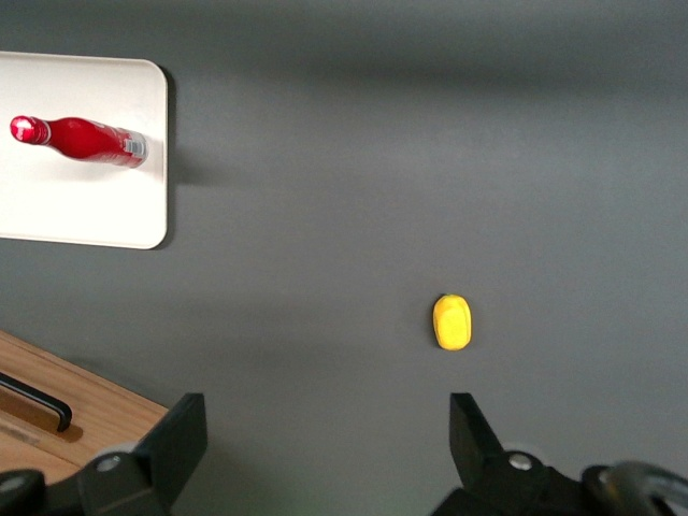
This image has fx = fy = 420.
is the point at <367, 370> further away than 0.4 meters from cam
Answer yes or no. Yes.
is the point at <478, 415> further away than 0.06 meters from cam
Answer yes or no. Yes.
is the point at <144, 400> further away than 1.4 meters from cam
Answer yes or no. No.
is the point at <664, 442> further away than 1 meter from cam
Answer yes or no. No.
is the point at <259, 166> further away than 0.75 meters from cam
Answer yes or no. No.
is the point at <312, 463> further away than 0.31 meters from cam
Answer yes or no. Yes.
